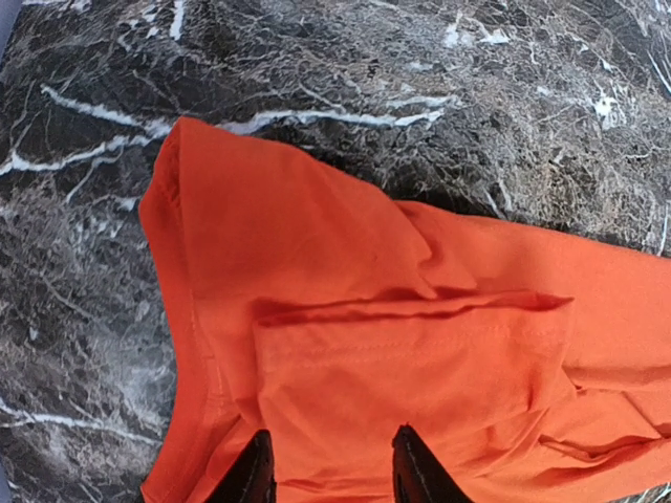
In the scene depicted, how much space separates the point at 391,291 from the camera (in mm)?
151

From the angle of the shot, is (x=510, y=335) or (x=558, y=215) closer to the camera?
(x=510, y=335)

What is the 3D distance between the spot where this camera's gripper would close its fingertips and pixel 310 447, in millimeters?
68

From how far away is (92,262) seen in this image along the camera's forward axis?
0.162 m

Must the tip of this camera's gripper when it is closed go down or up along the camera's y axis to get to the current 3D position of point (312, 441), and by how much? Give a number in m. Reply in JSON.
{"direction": "down", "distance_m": 0.032}

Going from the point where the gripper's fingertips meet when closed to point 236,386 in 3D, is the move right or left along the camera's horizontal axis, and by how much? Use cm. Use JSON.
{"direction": "left", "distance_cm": 4.4}

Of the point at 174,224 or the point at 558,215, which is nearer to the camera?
the point at 174,224

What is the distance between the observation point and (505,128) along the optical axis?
170 millimetres

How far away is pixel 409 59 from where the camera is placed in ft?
0.535

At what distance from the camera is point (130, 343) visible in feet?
0.550

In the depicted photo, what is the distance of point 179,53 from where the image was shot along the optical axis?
15.5 cm

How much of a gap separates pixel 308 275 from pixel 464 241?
7.0cm

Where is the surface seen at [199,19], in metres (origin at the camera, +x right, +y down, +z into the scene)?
(-0.067, -0.122, 0.154)

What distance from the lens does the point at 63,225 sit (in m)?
0.159

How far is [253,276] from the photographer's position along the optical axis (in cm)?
14.4

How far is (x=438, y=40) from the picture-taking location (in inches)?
6.41

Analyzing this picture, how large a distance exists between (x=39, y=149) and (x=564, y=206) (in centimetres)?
30.4

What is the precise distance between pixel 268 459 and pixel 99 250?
14.6cm

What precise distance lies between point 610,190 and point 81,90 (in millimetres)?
322

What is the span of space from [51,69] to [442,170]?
0.754 ft

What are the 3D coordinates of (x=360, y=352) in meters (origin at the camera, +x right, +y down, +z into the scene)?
(0.015, 0.044, 0.153)

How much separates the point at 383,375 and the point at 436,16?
18.8 centimetres

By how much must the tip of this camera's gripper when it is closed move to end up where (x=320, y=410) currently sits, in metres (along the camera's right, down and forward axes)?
(-0.005, 0.016, 0.058)

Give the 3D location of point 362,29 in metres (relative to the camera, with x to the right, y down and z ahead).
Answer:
(0.018, -0.114, 0.160)

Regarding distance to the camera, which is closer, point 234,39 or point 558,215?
point 234,39
